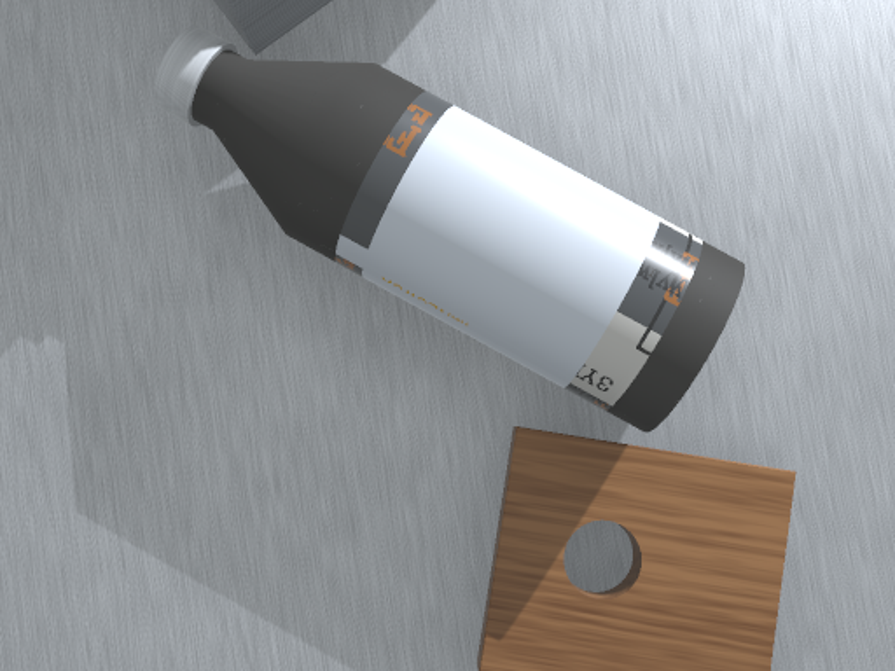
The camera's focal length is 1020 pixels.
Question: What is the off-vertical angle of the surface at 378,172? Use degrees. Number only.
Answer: 81

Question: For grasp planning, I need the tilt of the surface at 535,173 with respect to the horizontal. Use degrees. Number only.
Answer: 38

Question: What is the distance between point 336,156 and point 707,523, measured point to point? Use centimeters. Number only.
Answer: 17

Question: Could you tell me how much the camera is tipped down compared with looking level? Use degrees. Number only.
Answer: 85

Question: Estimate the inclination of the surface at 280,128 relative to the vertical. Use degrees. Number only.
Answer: 61

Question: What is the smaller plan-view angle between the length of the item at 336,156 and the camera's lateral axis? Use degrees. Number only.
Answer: 29

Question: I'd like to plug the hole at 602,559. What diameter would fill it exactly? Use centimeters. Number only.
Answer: 3

